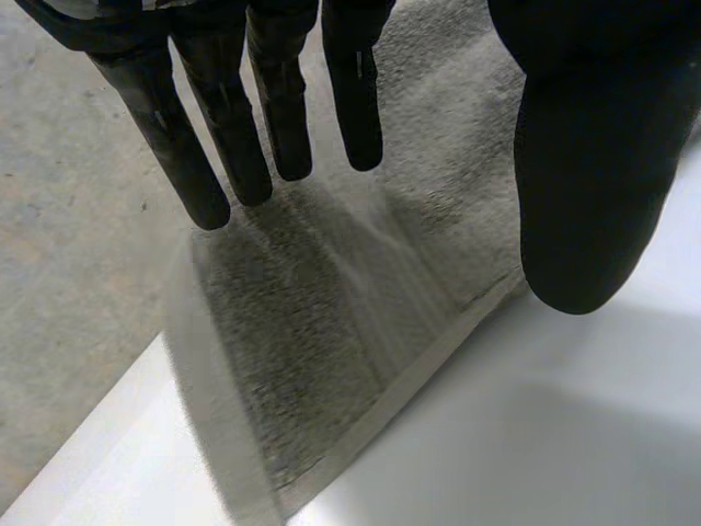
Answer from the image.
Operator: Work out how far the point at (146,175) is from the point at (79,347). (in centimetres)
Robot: ~19.0 cm.
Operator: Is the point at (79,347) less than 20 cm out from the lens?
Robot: No.
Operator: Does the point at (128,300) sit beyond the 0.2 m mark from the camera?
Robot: Yes.
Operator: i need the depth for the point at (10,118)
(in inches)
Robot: ~15.7 in.
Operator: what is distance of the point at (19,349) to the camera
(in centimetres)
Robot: ~40.4 cm.
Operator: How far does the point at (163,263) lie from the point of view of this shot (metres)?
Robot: ~0.470 m.
